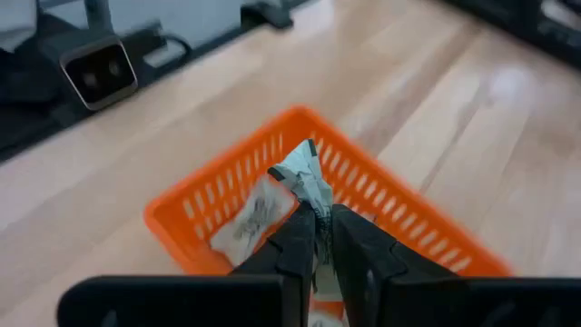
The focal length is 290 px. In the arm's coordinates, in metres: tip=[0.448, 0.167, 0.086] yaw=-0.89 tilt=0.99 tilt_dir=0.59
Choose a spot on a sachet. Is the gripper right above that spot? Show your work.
Sachet: at (300, 177)
Where the gripper would land: (287, 281)
Offset right in the picture ≈ -0.008 m (as if seen from straight overhead; perspective puts the point's pixel right of the landing spot)
Offset up in the picture ≈ 0.012 m
Picture right, in the arm's axes = (cos(yaw), sin(yaw)) = (cos(-0.89), sin(-0.89)) = (0.629, -0.777)
Picture up, in the arm's axes = (-sin(yaw), cos(yaw)) = (0.777, 0.629)
Move = offset right · picture right + offset up · picture up = -0.008 · (0.629, -0.777) + 0.012 · (0.777, 0.629) = (0.004, 0.014) m
New position = tip + move = (0.448, 0.167) + (0.004, 0.014) = (0.452, 0.181) m
Length of the move = √(0.004² + 0.014²) = 0.015 m
Lined up (within 0.02 m)? 0.015 < 0.02, so yes
